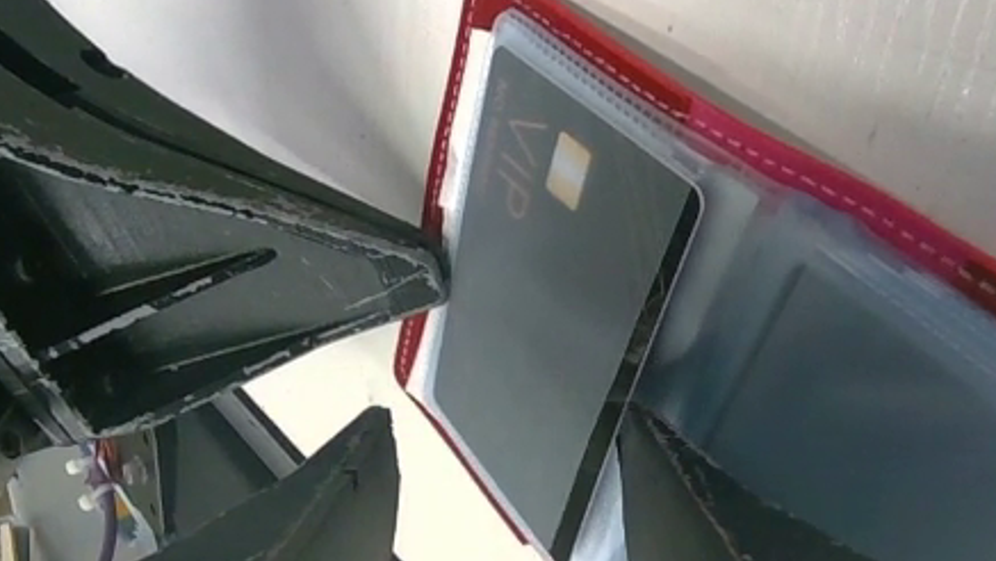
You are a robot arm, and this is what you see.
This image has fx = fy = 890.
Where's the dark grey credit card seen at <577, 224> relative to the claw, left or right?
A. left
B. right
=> B
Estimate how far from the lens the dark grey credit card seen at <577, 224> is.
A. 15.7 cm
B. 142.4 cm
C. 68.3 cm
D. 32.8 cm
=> A
